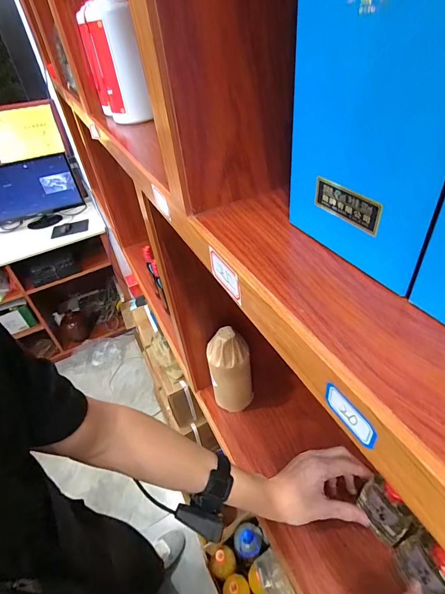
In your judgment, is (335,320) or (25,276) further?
(25,276)

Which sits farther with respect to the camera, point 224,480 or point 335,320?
point 224,480

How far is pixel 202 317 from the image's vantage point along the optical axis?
0.648 metres

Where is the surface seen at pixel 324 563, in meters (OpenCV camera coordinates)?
(0.144, 0.376, 0.487)

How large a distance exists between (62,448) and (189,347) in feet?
1.073

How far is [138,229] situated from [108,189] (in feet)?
0.578

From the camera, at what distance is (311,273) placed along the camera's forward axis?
7.33 inches

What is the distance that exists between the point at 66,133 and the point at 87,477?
2.007m

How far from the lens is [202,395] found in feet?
2.264

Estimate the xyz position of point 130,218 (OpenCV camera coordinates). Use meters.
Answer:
(-0.306, -0.266, 1.077)

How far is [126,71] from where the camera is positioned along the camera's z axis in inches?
25.28

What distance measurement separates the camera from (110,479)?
64.78 inches

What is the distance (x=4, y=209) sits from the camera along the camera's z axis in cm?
212.6

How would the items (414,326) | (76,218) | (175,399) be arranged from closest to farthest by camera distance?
(414,326) < (175,399) < (76,218)

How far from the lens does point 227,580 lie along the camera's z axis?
43.93 inches

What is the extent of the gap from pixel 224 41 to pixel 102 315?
250.4 centimetres

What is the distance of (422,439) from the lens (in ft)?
0.380

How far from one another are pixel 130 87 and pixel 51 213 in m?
1.785

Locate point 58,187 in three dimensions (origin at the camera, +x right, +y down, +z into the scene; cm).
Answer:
(-109.2, -73.2, 213.9)

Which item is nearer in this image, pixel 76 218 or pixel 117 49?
pixel 117 49

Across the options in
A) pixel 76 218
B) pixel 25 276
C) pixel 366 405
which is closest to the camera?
pixel 366 405

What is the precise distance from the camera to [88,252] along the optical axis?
1973 millimetres

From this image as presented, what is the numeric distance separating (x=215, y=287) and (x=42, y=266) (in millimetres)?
1714
